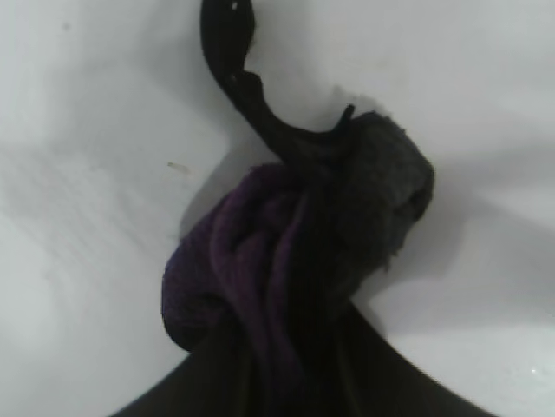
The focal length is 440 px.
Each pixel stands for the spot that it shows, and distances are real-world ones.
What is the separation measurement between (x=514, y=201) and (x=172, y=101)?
92 mm

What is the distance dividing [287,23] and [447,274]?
7.7 centimetres

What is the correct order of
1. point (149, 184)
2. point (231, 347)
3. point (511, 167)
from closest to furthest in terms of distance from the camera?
point (231, 347), point (511, 167), point (149, 184)

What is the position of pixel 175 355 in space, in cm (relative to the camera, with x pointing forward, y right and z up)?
(13.7, -3.2, -4.8)

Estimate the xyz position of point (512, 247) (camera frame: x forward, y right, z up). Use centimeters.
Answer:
(11.0, 5.7, -1.2)

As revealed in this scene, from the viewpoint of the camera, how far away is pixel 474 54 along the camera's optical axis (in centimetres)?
10.6

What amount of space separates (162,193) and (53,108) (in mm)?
42

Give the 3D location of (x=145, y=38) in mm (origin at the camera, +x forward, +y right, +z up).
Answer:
(124, -38, 44)

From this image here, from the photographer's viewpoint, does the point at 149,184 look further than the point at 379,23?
Yes

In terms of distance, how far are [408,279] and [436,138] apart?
0.04 m

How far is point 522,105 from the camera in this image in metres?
0.10

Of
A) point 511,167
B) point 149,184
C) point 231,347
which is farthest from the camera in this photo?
point 149,184

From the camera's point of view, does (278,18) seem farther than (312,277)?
Yes

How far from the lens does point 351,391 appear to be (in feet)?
0.23

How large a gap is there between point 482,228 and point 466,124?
1.01 inches

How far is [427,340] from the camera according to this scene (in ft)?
0.39

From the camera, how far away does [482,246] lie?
0.365 ft

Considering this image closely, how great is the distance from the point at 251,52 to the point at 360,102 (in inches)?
1.26

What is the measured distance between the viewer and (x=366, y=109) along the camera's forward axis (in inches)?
4.46

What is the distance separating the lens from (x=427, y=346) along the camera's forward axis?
11.8 cm

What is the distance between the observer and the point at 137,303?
0.451ft

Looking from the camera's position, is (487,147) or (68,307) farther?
(68,307)

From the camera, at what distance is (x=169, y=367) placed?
0.453 feet
